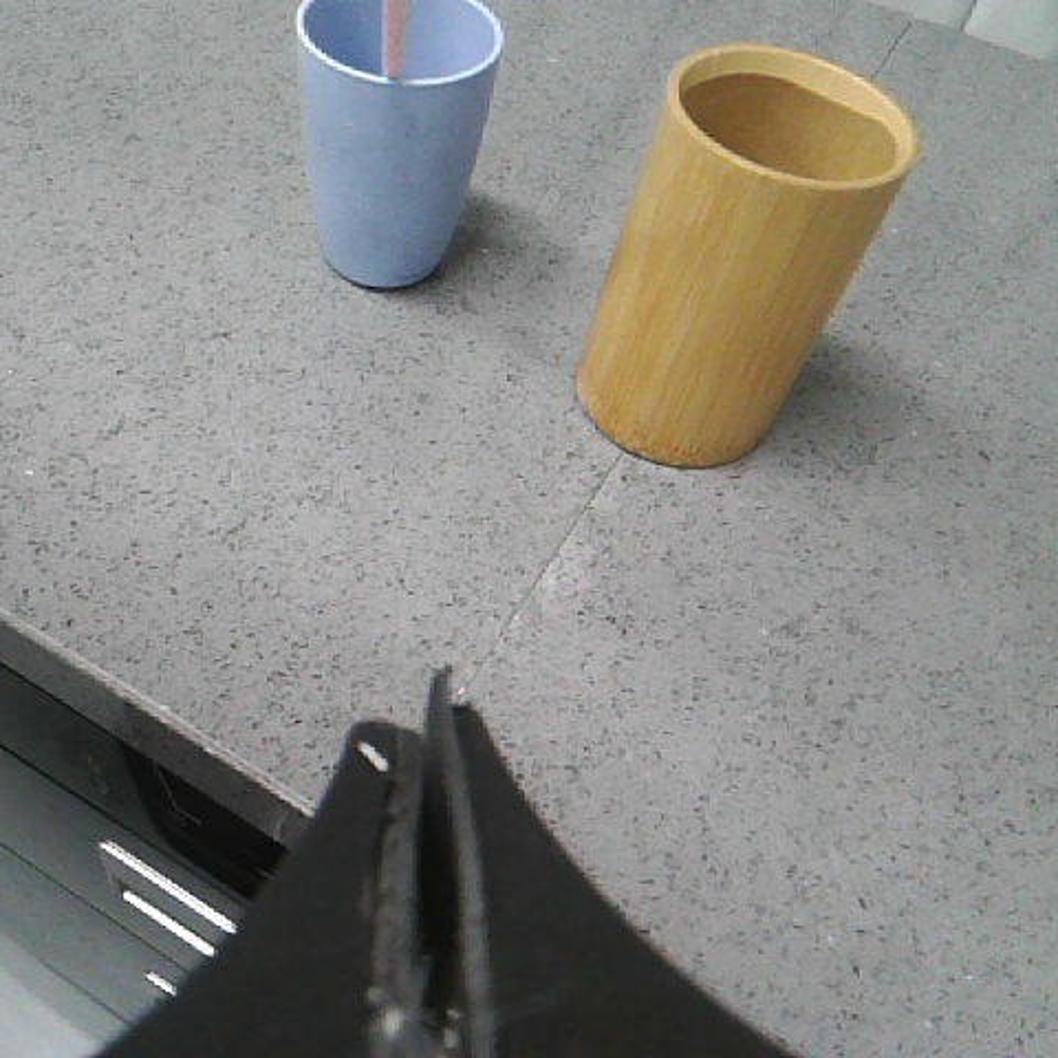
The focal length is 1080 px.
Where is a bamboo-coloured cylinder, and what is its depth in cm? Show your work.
Pixel: (754, 131)
Endpoints: (632, 203), (832, 310)
Apparent size = sqrt((832 - 632)^2 + (310 - 203)^2) = 227 px
True size ≈ 7.7 cm
Distance = focal length * true size / apparent size = 1080 * 7.7 / 227 = 36.6 cm
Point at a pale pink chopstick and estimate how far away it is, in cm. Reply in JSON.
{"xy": [393, 60], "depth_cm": 37.9}
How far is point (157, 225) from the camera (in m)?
0.491
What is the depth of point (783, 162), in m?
0.394
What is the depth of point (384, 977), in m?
0.070
